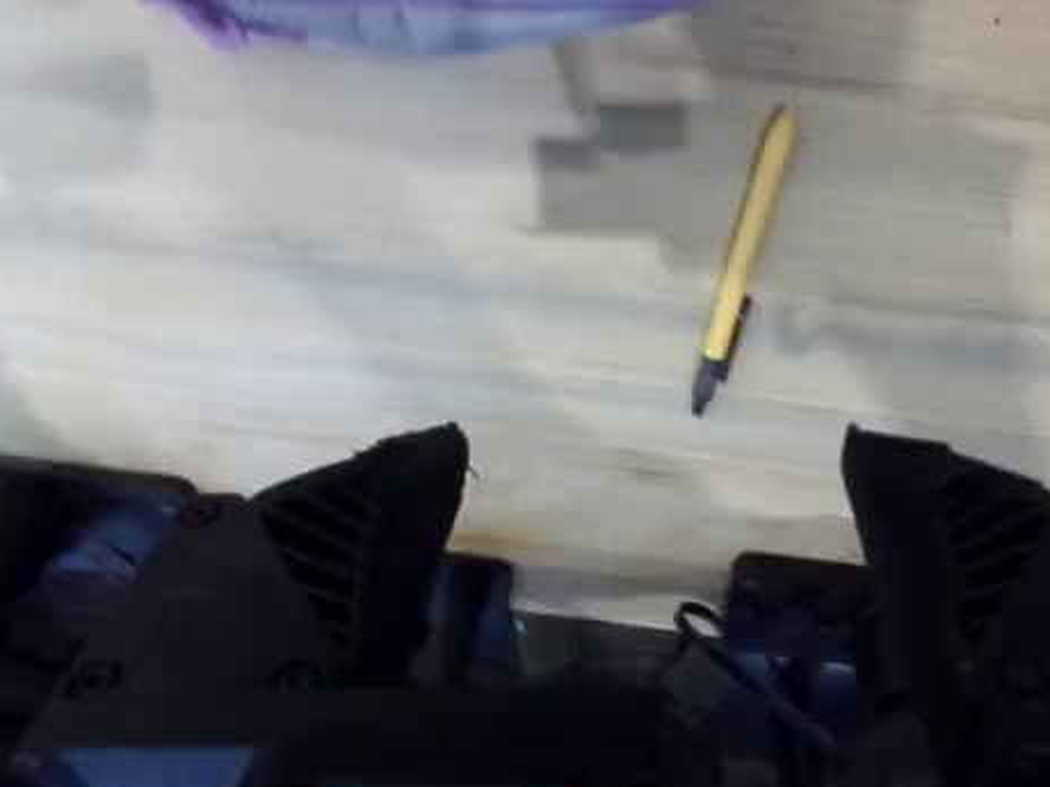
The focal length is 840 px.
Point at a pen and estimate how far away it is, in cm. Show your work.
Pixel: (740, 254)
Endpoints: (701, 415), (784, 106)
Size in the image = √((784 - 701)² + (415 - 106)²) = 320 px
Physical size ≈ 14.9 cm
Distance from the camera = focal length × physical size / size in the image = 840 × 14.9 / 320 = 39.1 cm
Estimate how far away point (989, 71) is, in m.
0.322
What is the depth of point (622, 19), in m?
0.255
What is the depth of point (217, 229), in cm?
37.1
